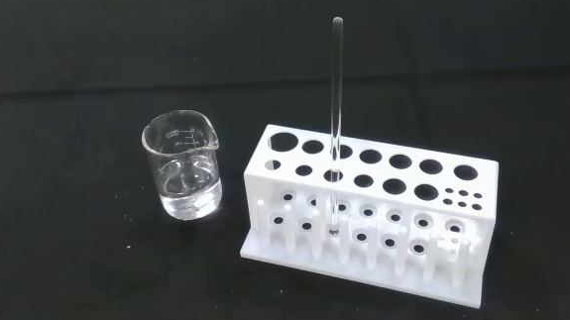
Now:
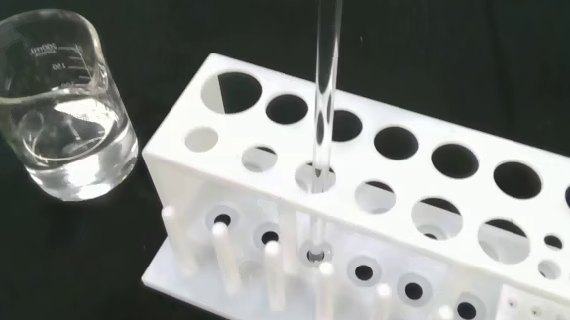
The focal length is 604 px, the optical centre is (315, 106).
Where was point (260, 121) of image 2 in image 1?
[300, 153]
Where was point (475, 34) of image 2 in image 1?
[410, 107]
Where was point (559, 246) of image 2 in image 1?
[452, 192]
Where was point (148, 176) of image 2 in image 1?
[231, 203]
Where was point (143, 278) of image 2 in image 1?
[240, 252]
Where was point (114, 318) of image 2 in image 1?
[228, 273]
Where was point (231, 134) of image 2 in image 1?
[287, 161]
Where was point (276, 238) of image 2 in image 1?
[310, 226]
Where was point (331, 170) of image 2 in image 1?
[340, 172]
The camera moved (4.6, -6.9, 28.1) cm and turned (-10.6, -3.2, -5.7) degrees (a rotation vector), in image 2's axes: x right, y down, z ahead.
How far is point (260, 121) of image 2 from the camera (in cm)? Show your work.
Same point in image 1: (300, 153)
Lens distortion: small
Without the rotation = (300, 153) rotated by (10.6, 3.2, 5.7) degrees = (335, 41)
Parallax in y = 41 - 121 = -80 px
Pixels from centre = 41 - 106 = -65 px
Depth = (focal length × move down - pixels from centre × move ahead) / parallax = (604 × (-6.9) - (-65) × 28.1) / (-80) = (-4167.6 - (-1826.5)) / (-80) = -2341.1 / (-80) = 29.3 cm
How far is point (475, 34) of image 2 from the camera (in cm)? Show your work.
Same point in image 1: (410, 107)
Lens distortion: small
Without the rotation = (410, 107) rotated by (10.6, 3.2, 5.7) degrees = (452, 5)
Parallax in y = 5 - 34 = -29 px
Pixels from centre = 5 - 106 = -101 px
Depth = (focal length × move down - pixels from centre × move ahead) / parallax = (604 × (-6.9) - (-101) × 28.1) / (-29) = (-4167.6 - (-2838.1)) / (-29) = -1329.5 / (-29) = 45.8 cm
